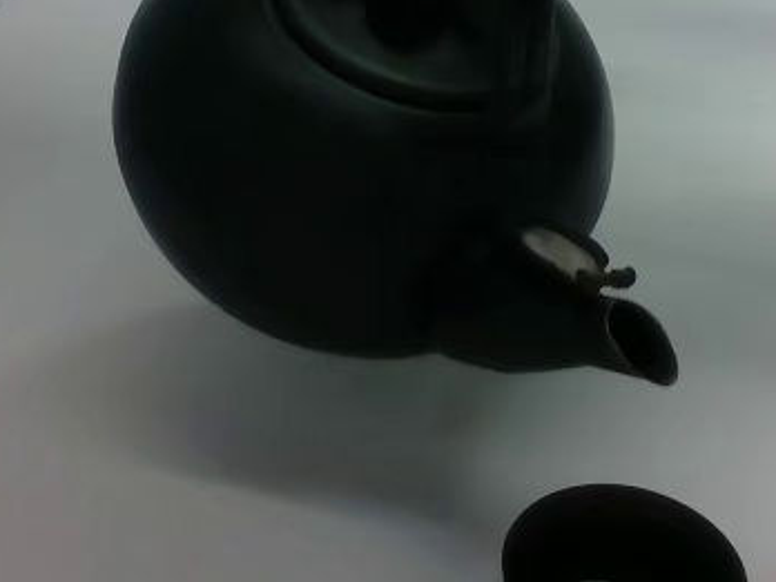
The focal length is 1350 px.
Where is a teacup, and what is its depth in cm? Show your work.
Pixel: (623, 580)
Opposite edges: (502, 571), (745, 571)
Size in pixels = 745 - 502 = 243 px
Real size: about 5.1 cm
Distance = focal length * real size / size in pixels = 1350 * 5.1 / 243 = 28.3 cm
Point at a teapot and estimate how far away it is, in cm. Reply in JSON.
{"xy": [366, 150], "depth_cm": 30.3}
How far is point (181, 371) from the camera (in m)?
0.402
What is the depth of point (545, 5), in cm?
29.5
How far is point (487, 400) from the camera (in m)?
0.388
